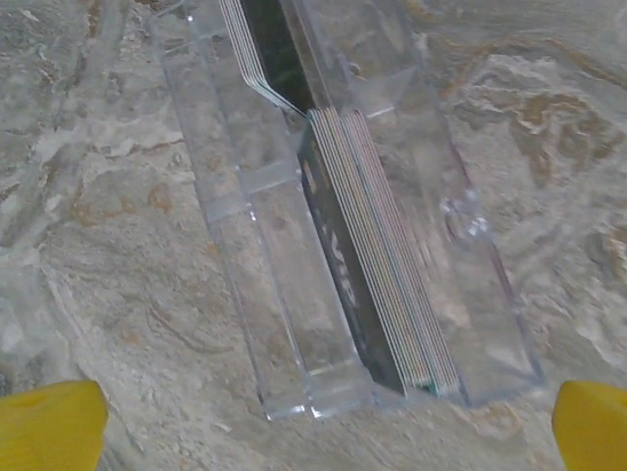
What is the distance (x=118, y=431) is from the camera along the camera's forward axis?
0.754ft

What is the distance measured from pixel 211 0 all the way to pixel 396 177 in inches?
5.70

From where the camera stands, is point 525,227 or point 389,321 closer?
point 389,321

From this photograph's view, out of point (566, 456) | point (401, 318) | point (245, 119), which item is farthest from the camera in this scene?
point (245, 119)

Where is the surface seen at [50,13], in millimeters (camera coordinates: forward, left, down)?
(263, 153, -130)

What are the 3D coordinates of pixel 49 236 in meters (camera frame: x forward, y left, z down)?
(0.246, 0.144, 0.001)

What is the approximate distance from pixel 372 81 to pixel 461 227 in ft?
0.292

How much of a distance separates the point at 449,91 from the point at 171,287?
177 millimetres

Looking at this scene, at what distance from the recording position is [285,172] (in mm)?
236

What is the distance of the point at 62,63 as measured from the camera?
0.847 feet

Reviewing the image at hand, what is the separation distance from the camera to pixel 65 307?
0.789ft

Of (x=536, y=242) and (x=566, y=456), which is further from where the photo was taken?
(x=536, y=242)

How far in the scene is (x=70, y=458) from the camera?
0.083m

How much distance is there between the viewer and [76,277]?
242 millimetres

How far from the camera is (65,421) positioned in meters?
0.081

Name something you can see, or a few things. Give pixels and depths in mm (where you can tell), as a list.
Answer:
- credit cards (383, 271): 126 mm
- clear plastic tray (283, 305)

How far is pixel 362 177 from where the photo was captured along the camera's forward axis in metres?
0.129

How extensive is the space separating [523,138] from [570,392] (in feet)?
0.555
